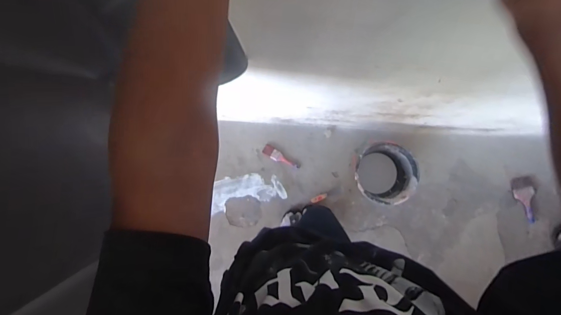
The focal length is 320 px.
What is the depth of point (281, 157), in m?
1.605
